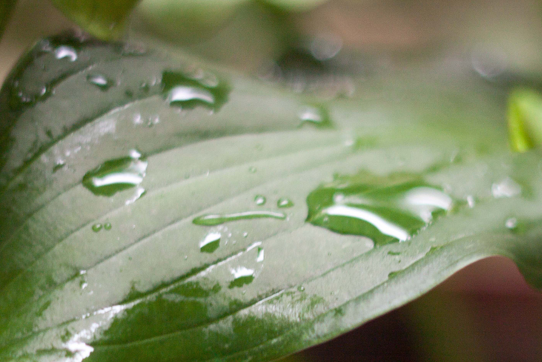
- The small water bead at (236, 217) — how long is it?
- Roughly 1.6 cm.
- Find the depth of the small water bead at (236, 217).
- The camera is 13.4 cm from the small water bead at (236, 217).
